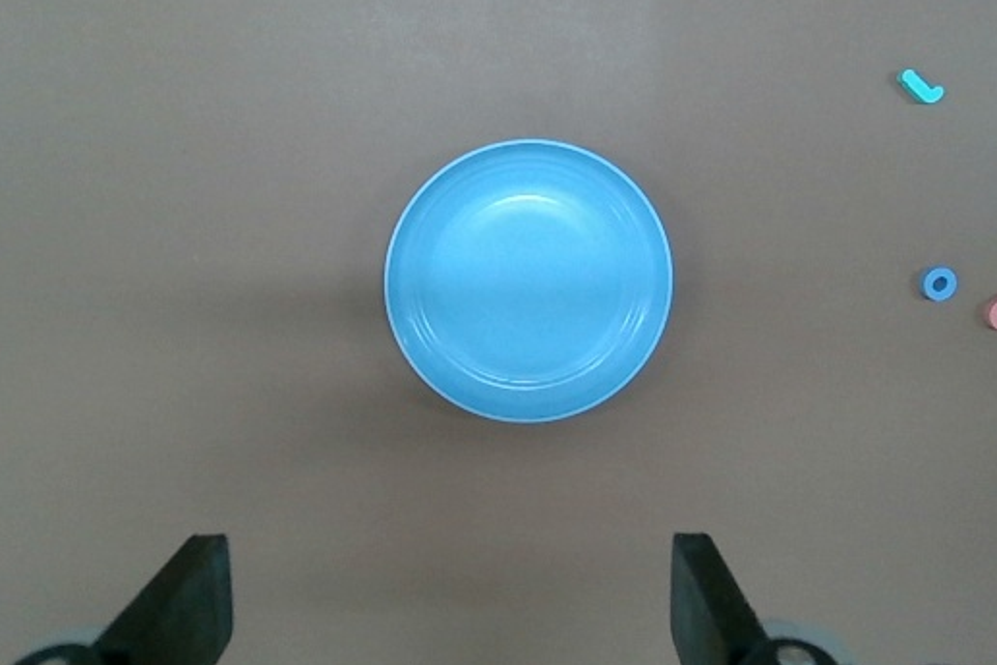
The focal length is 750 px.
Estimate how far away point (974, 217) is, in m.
0.54
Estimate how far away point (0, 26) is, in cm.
49.4
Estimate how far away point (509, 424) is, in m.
0.55
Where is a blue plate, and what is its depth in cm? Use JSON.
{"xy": [526, 277], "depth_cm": 53.2}
